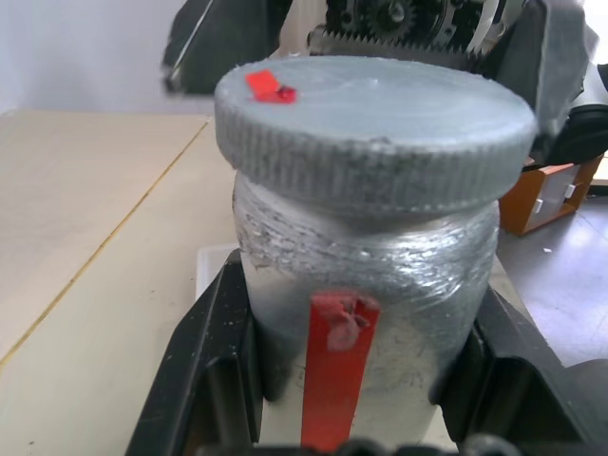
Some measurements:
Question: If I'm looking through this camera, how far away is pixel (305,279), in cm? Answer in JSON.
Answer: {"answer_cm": 6}

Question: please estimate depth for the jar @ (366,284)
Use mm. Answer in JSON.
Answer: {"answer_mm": 54}

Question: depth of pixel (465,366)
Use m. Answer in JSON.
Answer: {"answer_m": 0.07}

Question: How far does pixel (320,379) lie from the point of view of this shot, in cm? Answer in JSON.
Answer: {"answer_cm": 6}

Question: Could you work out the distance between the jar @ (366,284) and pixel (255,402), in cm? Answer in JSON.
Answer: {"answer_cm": 3}

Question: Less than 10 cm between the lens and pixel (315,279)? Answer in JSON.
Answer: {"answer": true}

